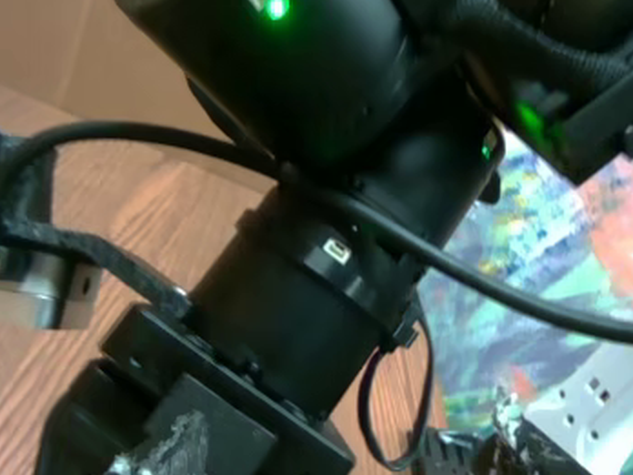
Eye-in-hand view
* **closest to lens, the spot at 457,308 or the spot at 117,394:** the spot at 117,394
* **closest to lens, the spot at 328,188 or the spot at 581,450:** the spot at 328,188
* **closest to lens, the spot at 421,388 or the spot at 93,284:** the spot at 93,284
